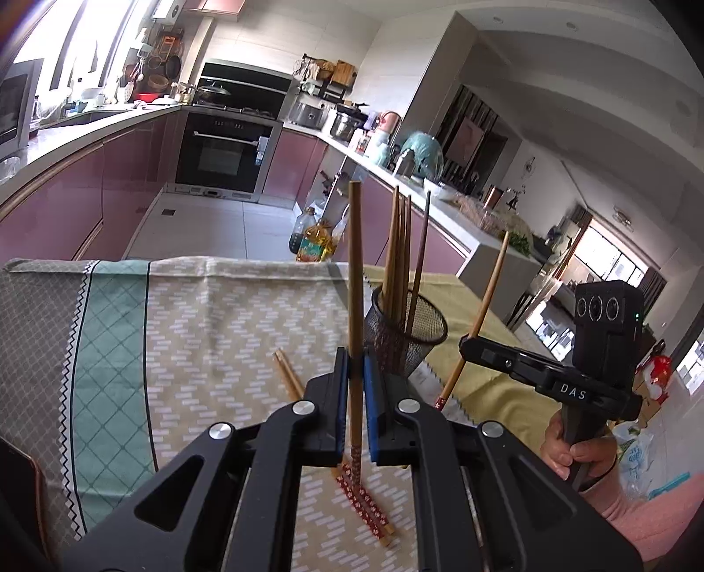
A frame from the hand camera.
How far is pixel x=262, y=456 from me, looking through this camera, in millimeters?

~58 mm.

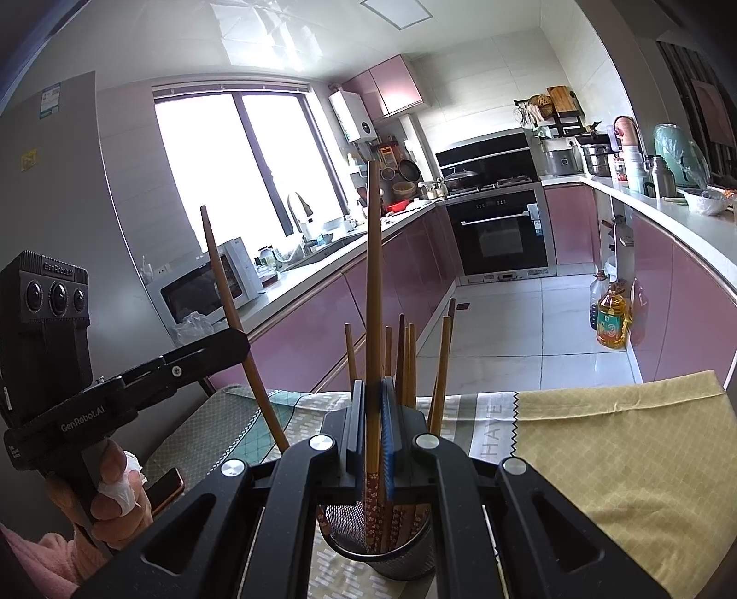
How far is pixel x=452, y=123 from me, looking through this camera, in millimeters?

~2151 mm.

